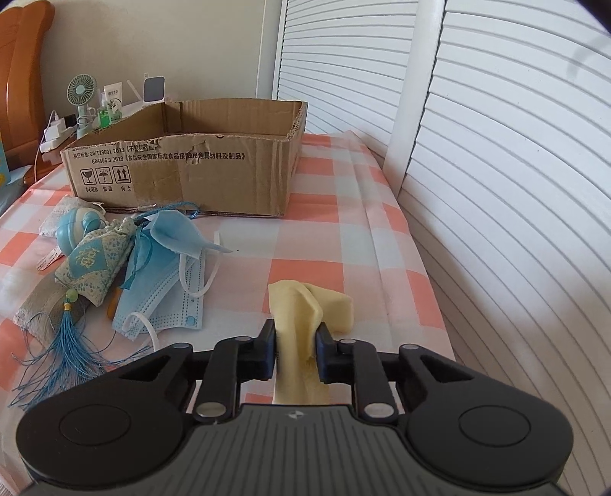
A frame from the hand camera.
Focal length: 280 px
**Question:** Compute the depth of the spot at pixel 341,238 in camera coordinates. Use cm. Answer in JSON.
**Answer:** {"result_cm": 25.1}

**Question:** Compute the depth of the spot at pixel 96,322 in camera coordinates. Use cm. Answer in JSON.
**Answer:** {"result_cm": 16.0}

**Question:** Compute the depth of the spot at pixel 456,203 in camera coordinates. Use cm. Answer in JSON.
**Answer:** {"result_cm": 30.0}

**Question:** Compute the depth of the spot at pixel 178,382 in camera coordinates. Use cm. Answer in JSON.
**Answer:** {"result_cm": 6.9}

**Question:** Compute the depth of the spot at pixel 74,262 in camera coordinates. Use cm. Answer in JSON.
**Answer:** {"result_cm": 15.5}

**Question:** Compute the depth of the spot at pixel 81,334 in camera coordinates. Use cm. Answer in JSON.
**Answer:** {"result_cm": 14.8}

